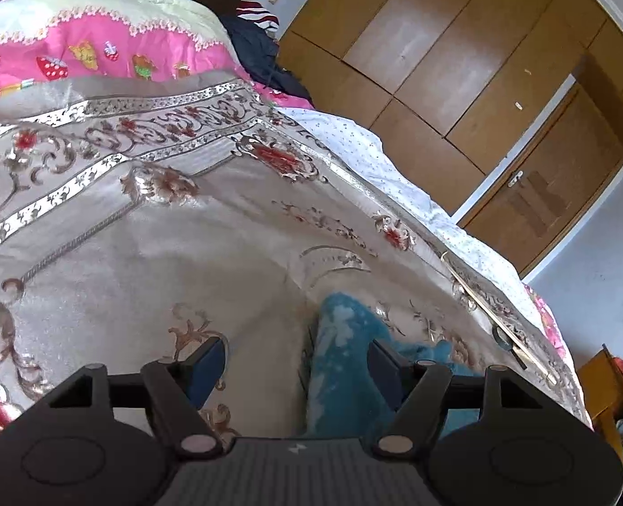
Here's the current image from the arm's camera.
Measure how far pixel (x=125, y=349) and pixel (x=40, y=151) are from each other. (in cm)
Roughly 20.9 cm.

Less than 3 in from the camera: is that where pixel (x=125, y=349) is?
No.

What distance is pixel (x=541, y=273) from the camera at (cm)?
Roughly 264.3 cm.

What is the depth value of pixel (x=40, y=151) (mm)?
Roughly 222 mm.

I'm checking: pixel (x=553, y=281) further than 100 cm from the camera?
Yes.

